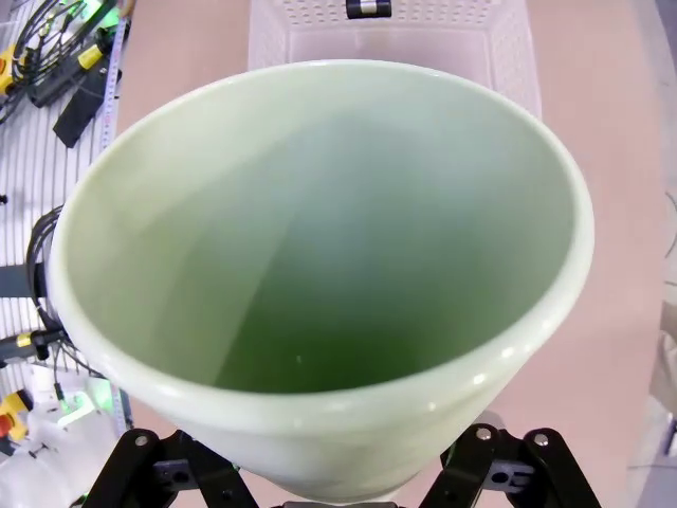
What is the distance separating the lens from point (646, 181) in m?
0.31

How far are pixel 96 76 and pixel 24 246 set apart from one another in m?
0.32

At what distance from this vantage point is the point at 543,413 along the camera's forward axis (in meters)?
0.34

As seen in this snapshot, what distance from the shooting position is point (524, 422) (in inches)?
13.43

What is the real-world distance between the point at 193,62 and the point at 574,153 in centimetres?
39.0

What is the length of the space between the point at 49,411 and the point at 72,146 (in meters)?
0.44

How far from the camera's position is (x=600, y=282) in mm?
323

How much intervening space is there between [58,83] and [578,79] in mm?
737

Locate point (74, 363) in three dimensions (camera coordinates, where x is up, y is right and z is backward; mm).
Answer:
(-165, -451, -526)

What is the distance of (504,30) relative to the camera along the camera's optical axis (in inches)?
10.66

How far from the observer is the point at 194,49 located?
1.083 feet

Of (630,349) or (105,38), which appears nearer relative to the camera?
(630,349)

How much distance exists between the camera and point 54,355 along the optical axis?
52.5 cm

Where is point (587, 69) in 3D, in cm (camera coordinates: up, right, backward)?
(20.5, 25.7, -30.1)

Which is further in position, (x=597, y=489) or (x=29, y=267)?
(x=29, y=267)

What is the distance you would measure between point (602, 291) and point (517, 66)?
0.23 m

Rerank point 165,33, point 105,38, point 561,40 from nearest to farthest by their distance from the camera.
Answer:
point 561,40 → point 165,33 → point 105,38

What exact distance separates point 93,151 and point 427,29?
0.51 meters

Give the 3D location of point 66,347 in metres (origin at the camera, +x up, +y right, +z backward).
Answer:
(-0.138, -0.465, -0.523)

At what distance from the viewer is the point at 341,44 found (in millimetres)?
320

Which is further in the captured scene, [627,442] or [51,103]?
[51,103]

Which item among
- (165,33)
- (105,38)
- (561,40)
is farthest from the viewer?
(105,38)

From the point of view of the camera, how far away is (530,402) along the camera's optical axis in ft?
1.11
